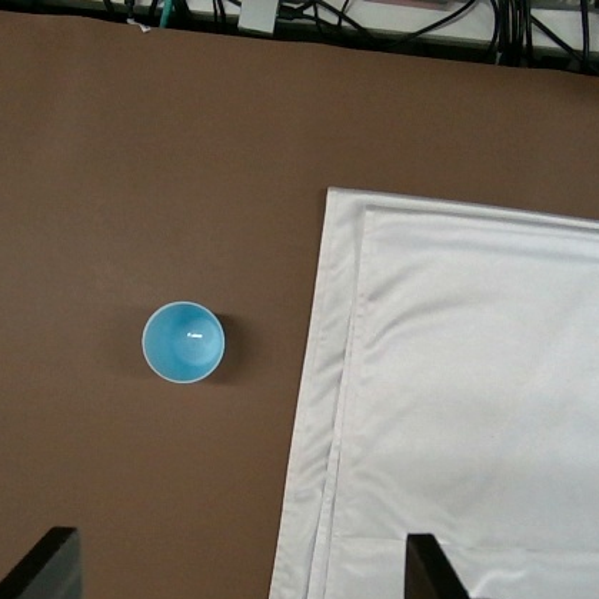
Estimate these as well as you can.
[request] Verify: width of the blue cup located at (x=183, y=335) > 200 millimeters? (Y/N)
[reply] N
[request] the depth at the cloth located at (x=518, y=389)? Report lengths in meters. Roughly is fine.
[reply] roughly 0.59 meters
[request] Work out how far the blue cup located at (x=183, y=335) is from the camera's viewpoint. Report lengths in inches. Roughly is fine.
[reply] roughly 23 inches
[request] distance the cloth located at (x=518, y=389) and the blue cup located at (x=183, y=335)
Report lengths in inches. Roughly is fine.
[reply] roughly 14 inches
